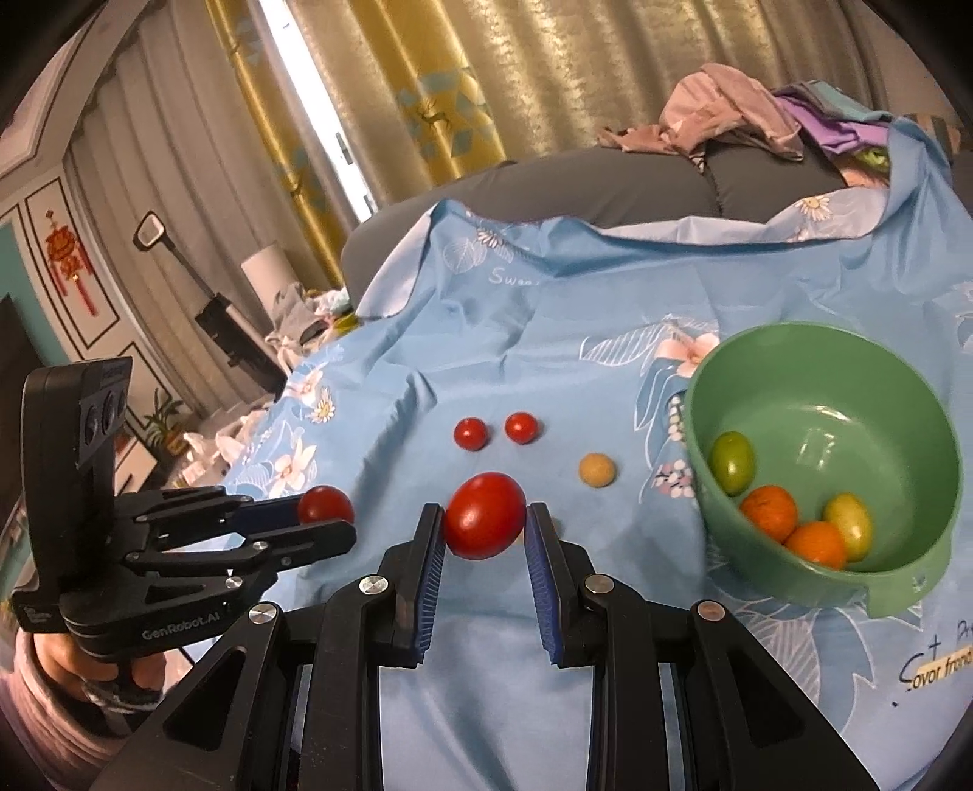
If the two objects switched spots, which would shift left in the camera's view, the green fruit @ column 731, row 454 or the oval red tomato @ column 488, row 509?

the green fruit

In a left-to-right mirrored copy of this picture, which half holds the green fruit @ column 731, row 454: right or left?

left

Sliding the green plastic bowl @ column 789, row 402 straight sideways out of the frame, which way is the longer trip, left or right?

left

